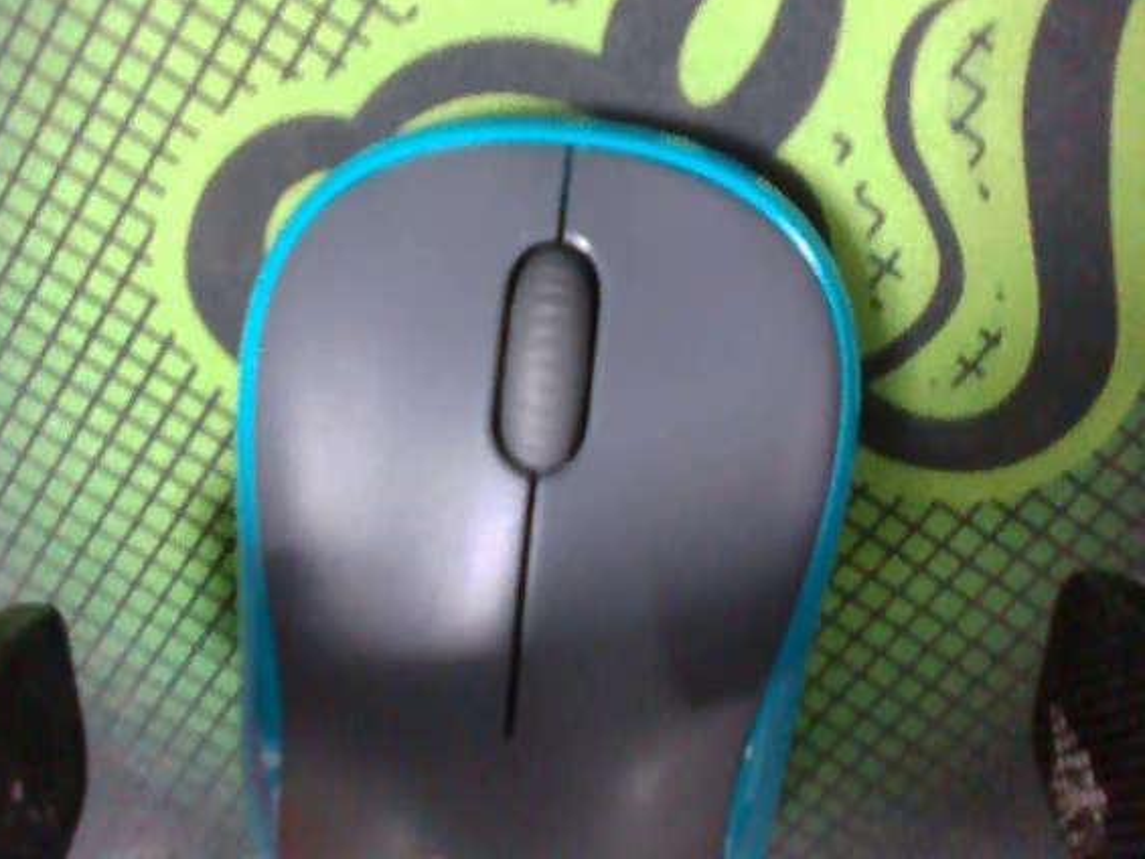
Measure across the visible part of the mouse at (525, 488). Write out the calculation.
Physical span ≈ 5.5 cm
Edges: (238, 488), (848, 488)
Apparent span = 848 - 238 = 610 px
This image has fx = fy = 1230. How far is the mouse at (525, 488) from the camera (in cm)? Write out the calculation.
Distance from the camera = focal length · physical span / apparent span = 1230 · 5.5 / 610 = 11.1 cm
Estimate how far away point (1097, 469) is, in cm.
13.1
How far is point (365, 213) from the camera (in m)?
0.110
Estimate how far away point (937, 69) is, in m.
0.119
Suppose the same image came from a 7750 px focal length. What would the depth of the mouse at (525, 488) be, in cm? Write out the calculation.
Distance from the camera = focal length · physical span / apparent span = 7750 · 5.5 / 610 = 69.9 cm
